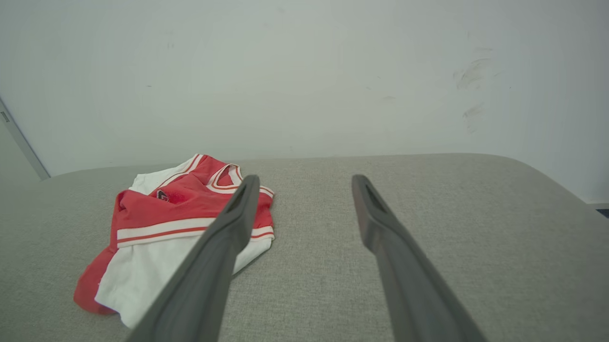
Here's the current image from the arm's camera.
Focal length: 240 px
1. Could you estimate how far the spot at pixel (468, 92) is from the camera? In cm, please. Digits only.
55.4
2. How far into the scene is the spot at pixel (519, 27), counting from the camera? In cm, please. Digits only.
47.9
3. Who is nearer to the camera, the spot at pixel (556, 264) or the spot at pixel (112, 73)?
spot at pixel (556, 264)
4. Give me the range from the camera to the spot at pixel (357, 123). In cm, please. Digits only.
62.6
